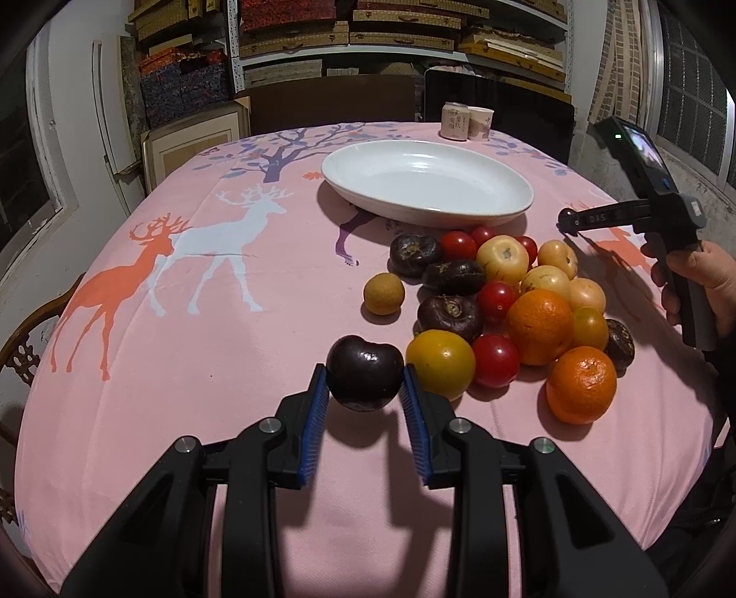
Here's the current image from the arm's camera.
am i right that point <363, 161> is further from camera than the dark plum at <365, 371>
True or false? True.
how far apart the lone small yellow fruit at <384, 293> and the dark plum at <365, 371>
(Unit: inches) 3.1
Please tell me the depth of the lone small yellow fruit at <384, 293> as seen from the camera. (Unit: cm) 17.7
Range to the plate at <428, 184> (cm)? 33.1
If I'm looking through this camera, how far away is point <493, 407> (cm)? 13.8
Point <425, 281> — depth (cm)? 19.0
